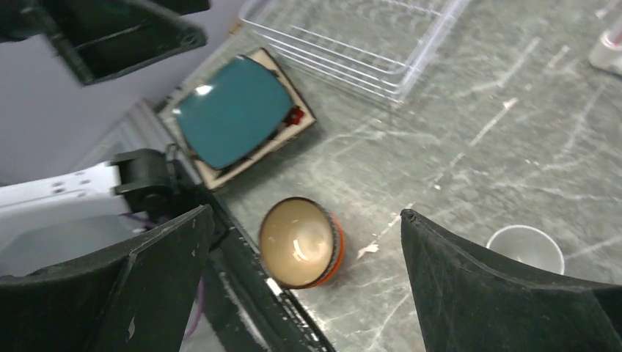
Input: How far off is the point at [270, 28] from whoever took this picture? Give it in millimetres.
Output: 650
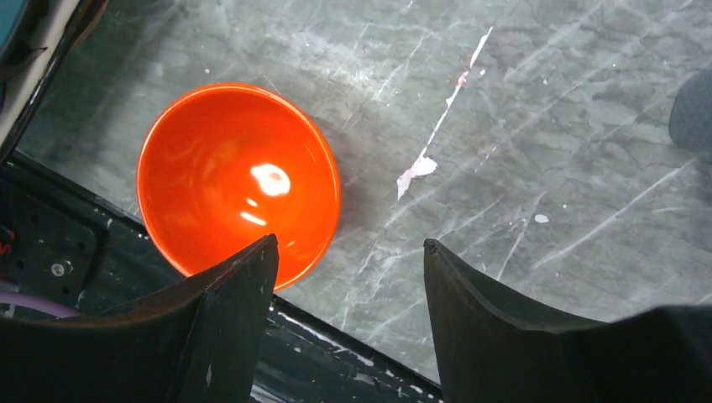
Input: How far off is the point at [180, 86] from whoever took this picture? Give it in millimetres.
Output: 242
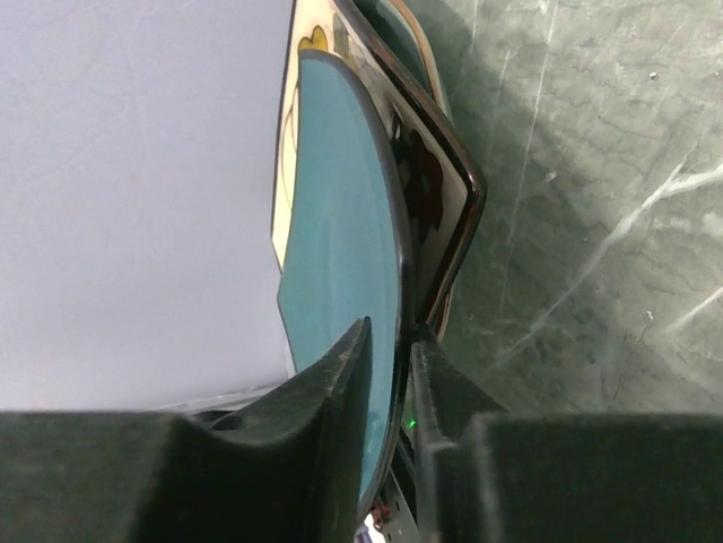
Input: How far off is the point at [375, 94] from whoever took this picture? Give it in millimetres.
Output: 196
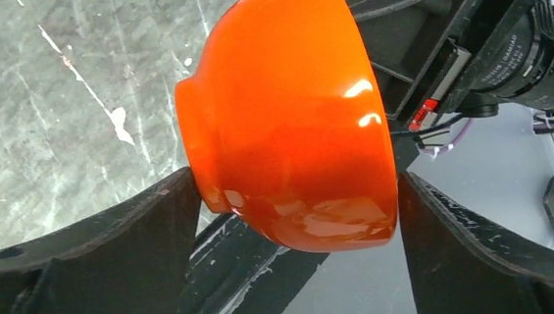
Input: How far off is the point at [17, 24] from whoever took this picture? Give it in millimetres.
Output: 328
